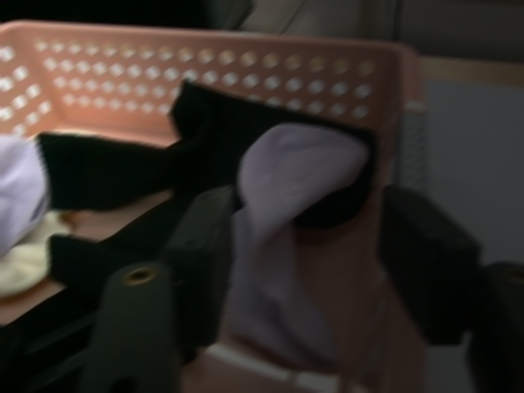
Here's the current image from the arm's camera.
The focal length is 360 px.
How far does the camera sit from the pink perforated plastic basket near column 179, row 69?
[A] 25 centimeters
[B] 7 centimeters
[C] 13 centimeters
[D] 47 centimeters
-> [A] 25 centimeters
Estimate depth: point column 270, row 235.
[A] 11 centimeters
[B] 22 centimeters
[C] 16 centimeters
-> [C] 16 centimeters
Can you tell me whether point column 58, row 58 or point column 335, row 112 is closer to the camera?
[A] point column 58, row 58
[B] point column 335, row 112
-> [B] point column 335, row 112
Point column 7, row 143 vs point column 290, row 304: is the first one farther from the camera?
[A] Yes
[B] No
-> [A] Yes
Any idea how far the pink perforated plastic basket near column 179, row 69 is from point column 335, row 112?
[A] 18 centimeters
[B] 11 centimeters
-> [B] 11 centimeters
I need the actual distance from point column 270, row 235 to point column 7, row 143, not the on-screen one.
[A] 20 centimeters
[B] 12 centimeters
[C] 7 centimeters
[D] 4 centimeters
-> [A] 20 centimeters
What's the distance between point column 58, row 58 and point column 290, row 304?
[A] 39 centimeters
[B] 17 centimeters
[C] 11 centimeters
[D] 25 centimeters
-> [D] 25 centimeters
